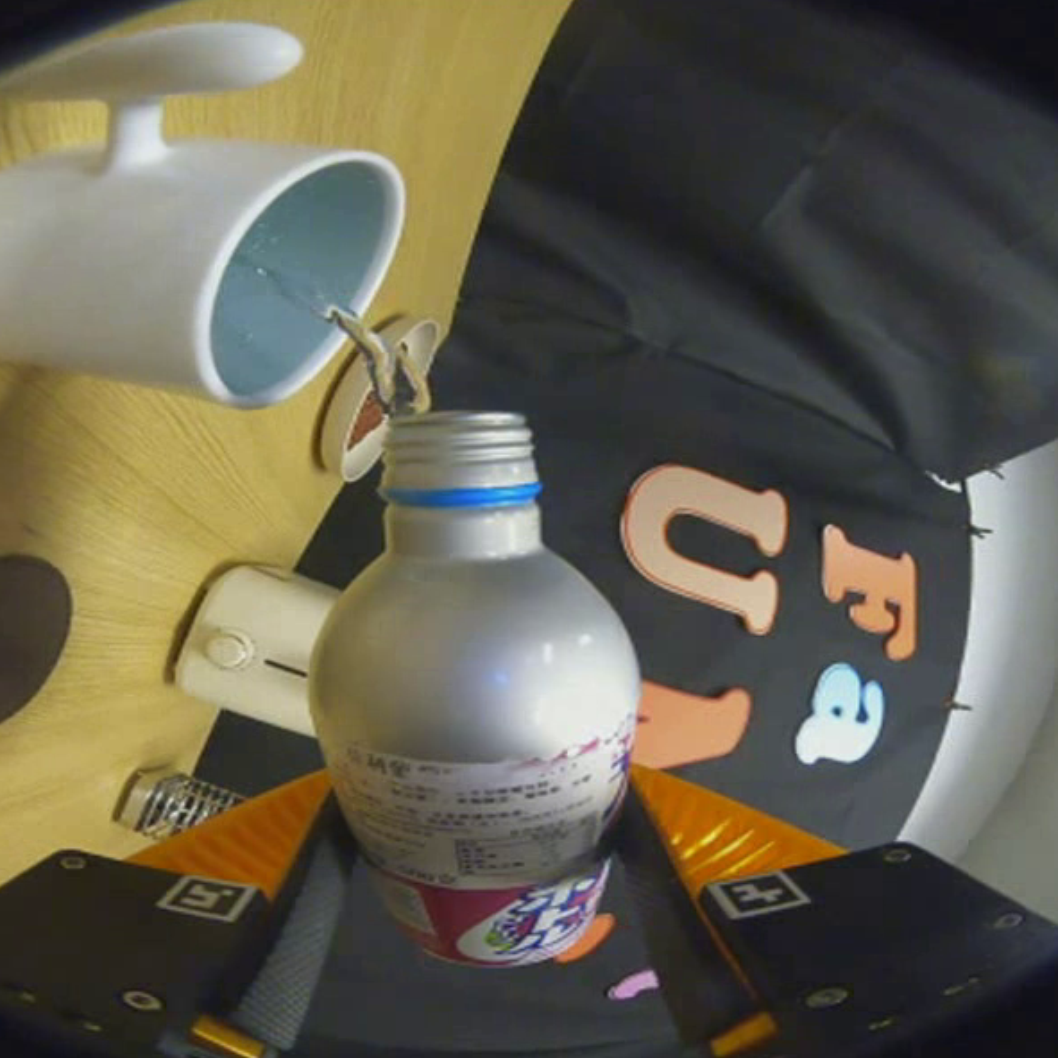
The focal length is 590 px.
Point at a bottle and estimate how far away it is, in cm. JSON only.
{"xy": [473, 657], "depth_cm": 9.3}
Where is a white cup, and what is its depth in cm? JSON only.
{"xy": [145, 264], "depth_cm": 7.0}
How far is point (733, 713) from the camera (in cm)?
80.2
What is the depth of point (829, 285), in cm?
62.3
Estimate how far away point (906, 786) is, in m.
0.80
